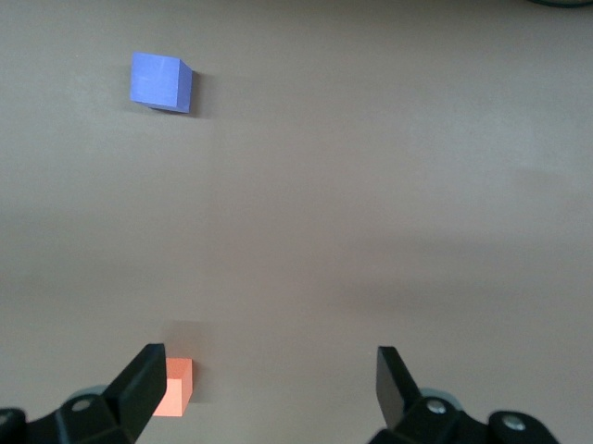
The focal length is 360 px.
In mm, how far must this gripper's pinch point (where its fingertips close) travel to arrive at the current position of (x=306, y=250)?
398

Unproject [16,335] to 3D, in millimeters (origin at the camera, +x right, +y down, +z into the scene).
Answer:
(-452, 179, 568)

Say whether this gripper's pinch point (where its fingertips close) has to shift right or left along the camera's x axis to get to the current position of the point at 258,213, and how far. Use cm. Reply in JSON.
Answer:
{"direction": "left", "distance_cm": 5.0}

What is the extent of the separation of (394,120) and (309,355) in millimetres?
397

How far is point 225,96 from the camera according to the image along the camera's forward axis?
0.518 m

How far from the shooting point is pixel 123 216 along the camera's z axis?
0.542 m

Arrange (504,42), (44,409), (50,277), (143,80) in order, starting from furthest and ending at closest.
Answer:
(44,409) > (50,277) > (504,42) > (143,80)

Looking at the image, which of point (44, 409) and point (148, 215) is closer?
point (148, 215)

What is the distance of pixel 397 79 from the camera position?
522 mm

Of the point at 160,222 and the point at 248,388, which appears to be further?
the point at 248,388

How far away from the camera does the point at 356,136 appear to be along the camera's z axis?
1.752 ft

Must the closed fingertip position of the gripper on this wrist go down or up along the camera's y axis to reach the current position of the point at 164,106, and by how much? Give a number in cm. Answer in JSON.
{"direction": "up", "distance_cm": 21.4}

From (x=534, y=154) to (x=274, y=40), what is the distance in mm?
428

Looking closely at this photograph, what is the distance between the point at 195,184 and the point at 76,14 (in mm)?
281

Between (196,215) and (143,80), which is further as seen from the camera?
(196,215)

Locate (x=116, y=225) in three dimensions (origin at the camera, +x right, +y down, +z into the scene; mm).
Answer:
(-278, 3, 544)

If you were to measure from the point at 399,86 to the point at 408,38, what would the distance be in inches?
2.66

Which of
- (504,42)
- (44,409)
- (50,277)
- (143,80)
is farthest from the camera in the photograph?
(44,409)

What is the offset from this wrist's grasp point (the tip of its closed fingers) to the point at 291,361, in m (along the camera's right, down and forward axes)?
(-0.002, 0.169, 0.429)

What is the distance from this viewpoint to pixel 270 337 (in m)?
0.584

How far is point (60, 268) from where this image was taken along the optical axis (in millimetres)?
552

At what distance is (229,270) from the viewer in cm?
56.3

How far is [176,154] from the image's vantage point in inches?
20.83

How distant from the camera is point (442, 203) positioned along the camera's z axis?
55.6cm

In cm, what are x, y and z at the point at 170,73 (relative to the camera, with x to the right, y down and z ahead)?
(-16.4, -19.1, 45.3)

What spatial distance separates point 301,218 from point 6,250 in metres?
0.454

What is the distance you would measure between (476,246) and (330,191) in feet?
0.828
